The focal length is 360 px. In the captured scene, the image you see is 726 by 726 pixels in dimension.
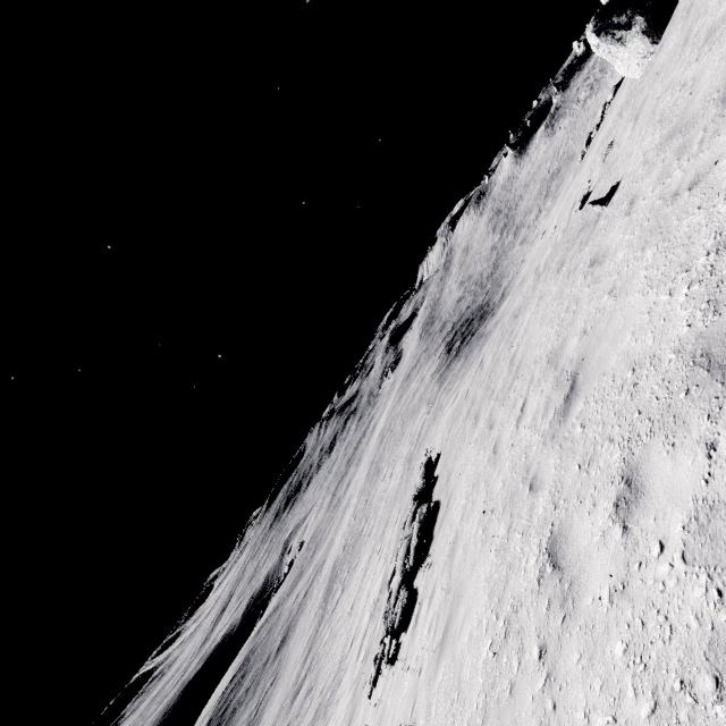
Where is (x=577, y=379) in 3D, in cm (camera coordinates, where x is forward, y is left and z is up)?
(505, -299, -23)

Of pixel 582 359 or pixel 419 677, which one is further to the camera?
pixel 419 677

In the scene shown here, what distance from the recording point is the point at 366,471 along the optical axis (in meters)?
51.5

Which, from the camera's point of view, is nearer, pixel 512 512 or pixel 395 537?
pixel 512 512

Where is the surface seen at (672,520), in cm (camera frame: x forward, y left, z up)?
(235, -200, -102)

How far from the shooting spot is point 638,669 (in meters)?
2.10

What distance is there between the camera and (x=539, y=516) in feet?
14.0

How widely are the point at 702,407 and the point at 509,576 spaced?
2.89m

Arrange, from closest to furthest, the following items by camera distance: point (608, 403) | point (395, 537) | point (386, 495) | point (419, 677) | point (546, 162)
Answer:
point (608, 403)
point (419, 677)
point (395, 537)
point (386, 495)
point (546, 162)

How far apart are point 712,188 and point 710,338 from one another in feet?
7.26

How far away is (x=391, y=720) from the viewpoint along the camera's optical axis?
6840 millimetres

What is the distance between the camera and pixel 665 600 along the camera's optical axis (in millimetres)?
2129

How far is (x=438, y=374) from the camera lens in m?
36.5

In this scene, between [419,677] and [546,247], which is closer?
[419,677]

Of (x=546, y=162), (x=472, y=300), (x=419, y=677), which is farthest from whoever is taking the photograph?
(x=546, y=162)

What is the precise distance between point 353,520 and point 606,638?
4361cm

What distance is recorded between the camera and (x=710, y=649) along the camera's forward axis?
1764mm

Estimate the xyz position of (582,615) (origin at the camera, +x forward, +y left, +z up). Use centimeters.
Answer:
(277, -167, -192)

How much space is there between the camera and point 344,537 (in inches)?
1705

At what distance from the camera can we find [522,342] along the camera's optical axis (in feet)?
34.1

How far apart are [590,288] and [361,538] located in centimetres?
3307

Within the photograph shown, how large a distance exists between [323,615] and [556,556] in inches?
1448

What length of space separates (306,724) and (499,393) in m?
24.6
